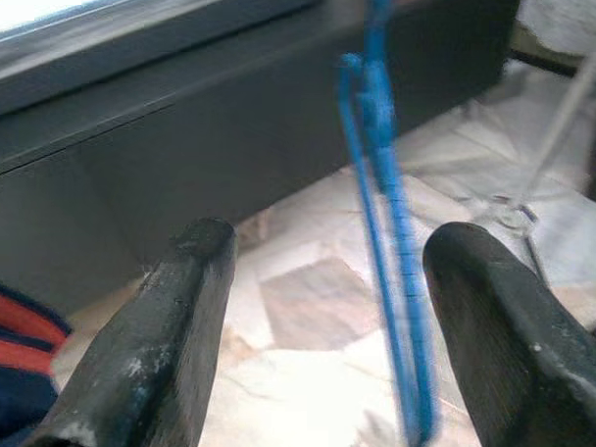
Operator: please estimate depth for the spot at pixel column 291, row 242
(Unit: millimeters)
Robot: Its depth is about 1071mm.
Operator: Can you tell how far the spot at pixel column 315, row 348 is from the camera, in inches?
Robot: It's 33.7in away.
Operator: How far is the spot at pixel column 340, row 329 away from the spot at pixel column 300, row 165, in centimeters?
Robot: That's roughly 37.3cm.
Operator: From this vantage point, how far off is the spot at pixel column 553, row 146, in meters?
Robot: Close to 0.580m.
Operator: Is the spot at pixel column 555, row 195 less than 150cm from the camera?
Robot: Yes
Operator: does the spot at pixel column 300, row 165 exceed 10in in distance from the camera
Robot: Yes
